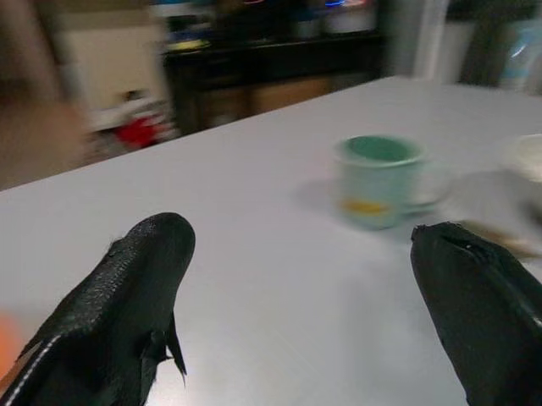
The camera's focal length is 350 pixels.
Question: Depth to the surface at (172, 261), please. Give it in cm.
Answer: Roughly 8.6 centimetres

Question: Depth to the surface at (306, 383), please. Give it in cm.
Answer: Roughly 23.1 centimetres

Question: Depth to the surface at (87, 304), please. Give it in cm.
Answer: Roughly 6.0 centimetres

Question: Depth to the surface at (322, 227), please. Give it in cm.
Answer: Roughly 37.7 centimetres

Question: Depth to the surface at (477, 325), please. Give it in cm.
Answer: Roughly 7.2 centimetres

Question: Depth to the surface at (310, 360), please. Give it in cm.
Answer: Roughly 24.4 centimetres

